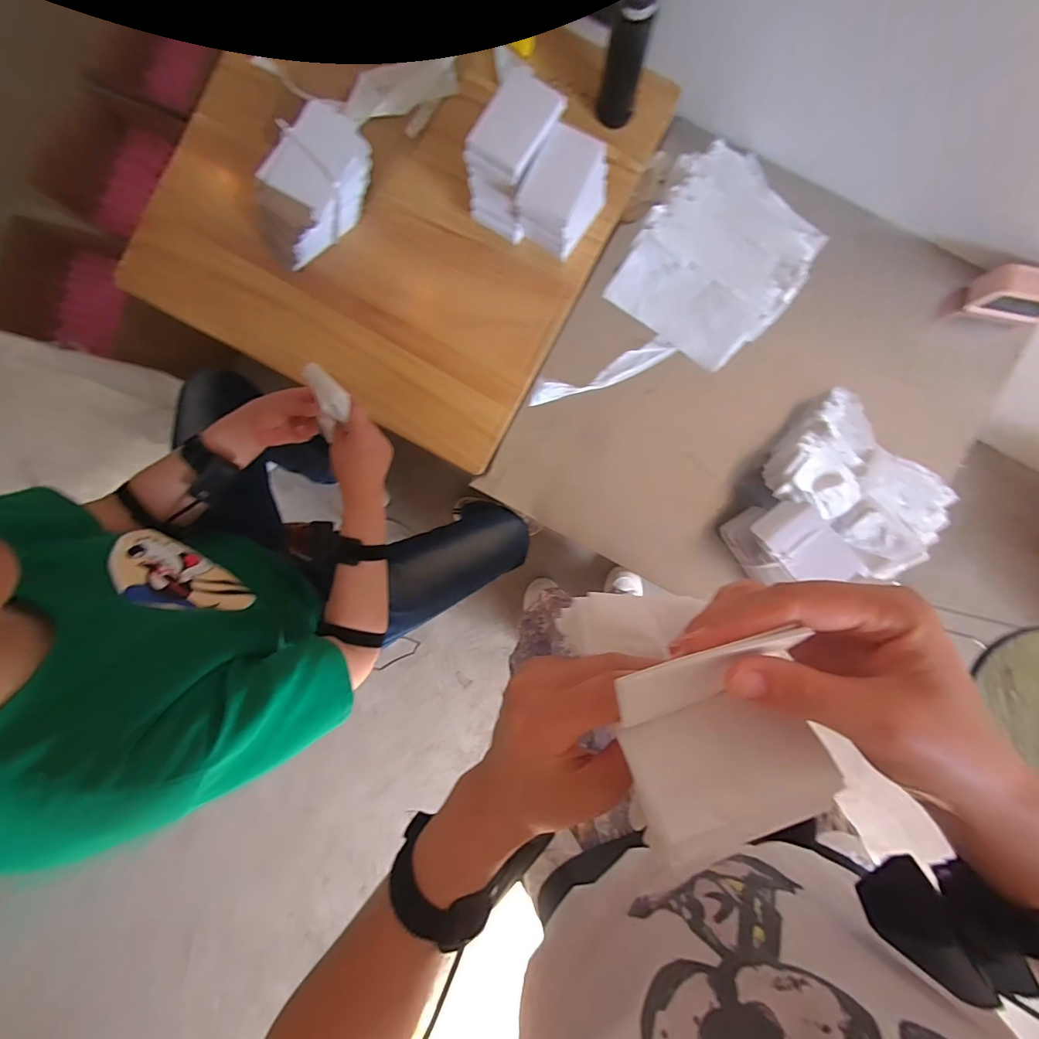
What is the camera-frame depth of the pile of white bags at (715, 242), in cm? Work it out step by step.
Opposite edges: (764, 174), (660, 341)
True span parallel to the image plane: about 35.8 cm
Span in the image = sqrt((764 - 660)^2 + (341 - 174)^2) = 197 px
Focal length: about 460 px
Depth = focal length * true span / span in the image = 460 * 35.8 / 197 = 83.6 cm
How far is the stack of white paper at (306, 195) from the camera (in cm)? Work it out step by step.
Opposite edges: (311, 99), (311, 263)
True span parallel to the image plane: about 27.3 cm
Span in the image = 263 - 99 = 164 px
Depth = focal length * true span / span in the image = 460 * 27.3 / 164 = 76.6 cm
